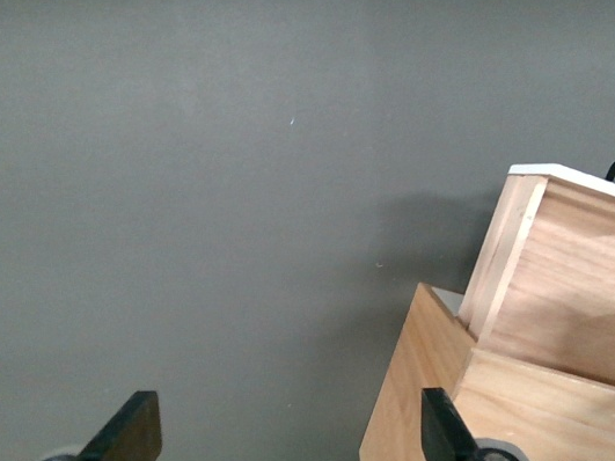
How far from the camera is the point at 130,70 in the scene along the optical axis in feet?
1.751

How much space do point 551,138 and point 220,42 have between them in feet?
1.332

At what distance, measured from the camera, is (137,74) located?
0.534 meters

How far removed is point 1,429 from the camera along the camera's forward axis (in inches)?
24.49

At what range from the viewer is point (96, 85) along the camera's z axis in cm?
53.8

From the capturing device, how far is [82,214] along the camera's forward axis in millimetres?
565

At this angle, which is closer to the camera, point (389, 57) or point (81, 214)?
point (389, 57)

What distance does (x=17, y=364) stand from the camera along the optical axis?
23.78 inches

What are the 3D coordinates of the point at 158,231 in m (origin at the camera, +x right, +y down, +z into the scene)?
(-0.186, 0.001, 0.566)

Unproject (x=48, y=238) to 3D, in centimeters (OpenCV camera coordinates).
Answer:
(-32.6, 1.0, 57.2)

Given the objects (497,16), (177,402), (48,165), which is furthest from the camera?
(177,402)

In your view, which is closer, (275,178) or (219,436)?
(275,178)

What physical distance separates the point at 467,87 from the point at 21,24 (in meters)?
0.518

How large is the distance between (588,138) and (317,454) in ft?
1.773

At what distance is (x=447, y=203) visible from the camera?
1.797 ft

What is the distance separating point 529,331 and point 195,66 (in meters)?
0.472

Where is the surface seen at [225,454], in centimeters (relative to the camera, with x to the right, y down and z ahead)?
(-11.5, 31.5, 61.9)

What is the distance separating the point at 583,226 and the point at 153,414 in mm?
432

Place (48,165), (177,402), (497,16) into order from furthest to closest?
(177,402), (48,165), (497,16)

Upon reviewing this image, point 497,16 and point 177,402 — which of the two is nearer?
point 497,16

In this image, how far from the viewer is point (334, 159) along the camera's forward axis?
0.544m

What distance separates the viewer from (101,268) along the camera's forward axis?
0.576 m

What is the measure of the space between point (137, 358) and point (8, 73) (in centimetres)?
37.9
